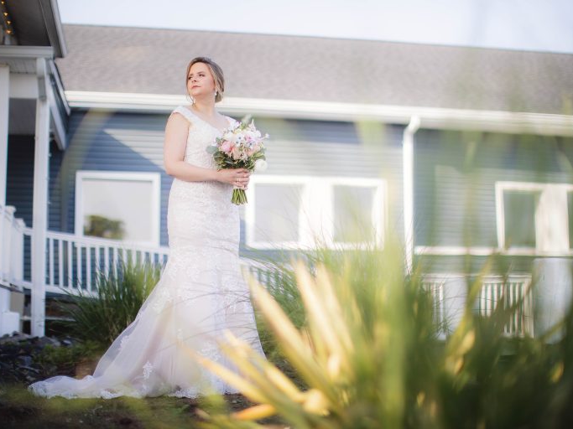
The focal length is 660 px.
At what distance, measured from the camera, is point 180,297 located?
12.8 feet

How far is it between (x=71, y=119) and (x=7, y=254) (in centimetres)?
411

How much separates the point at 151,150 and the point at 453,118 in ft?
33.0

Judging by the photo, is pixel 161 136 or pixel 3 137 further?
pixel 161 136

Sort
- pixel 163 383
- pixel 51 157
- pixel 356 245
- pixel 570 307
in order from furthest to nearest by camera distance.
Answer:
pixel 51 157, pixel 163 383, pixel 356 245, pixel 570 307

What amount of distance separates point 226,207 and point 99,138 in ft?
23.8

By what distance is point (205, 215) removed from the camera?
4020mm

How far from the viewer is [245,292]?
3776 millimetres

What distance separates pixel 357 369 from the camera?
49.5 inches

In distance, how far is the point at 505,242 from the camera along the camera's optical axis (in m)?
1.19

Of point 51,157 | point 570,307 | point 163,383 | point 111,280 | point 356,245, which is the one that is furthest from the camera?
point 51,157

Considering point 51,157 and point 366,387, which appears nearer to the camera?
point 366,387

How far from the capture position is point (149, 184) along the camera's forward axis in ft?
35.8

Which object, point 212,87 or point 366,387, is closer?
point 366,387

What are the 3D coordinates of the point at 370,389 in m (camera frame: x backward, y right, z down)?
(-1.27, 0.16, 0.34)

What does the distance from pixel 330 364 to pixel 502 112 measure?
23.1 inches

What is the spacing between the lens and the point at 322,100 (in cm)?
1174

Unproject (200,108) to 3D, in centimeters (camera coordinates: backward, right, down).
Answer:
(-420, -55, -67)

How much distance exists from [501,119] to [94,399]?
2.94 metres

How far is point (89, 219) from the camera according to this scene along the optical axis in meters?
10.9

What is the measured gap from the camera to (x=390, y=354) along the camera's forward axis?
1.09 m

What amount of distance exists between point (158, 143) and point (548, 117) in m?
10.1

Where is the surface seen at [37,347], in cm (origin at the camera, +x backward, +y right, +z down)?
(-567, -212, 113)
